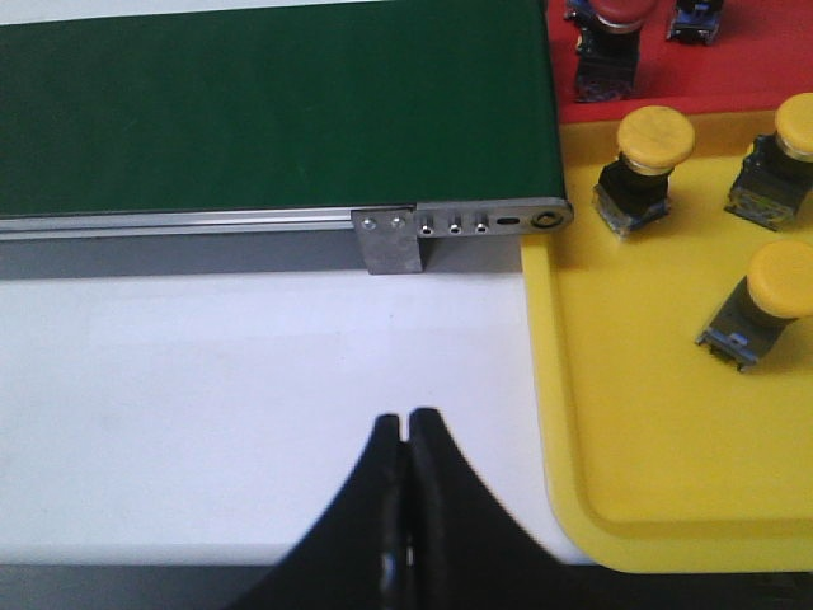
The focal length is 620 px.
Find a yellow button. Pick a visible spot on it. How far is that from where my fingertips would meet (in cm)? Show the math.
Where the fingertips would meet: at (414, 460), depth ≈ 11.7 cm
Yellow button: at (780, 270), depth ≈ 27.4 cm
Forward = object depth - fingertip depth = 27.4 - 11.7 = 15.7 cm
Right of the fingertips ≈ 16.1 cm
Down from the fingertips ≈ -4.1 cm
Distance = √(forward² + right² + down²) = √(15.7² + 16.1² + (-4.1)²) = 22.9 cm
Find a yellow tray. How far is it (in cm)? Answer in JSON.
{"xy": [678, 454], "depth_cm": 31.7}
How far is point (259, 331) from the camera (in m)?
0.378
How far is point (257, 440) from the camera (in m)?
0.346
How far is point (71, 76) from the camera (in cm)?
38.7
